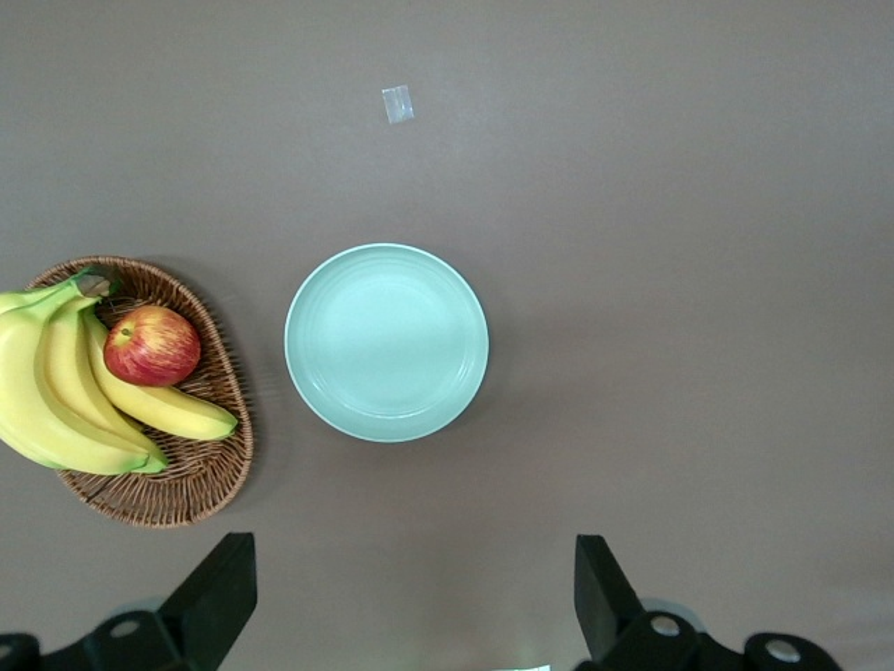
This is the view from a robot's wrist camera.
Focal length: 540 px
The brown wicker basket at x=206, y=471 would vanish from the frame earliest under a pan in which direction, right or left?
right
If the ratio of the length of the plate at x=386, y=327 to the length of the red-yellow apple were reported as less than 1, would that be an error?
yes
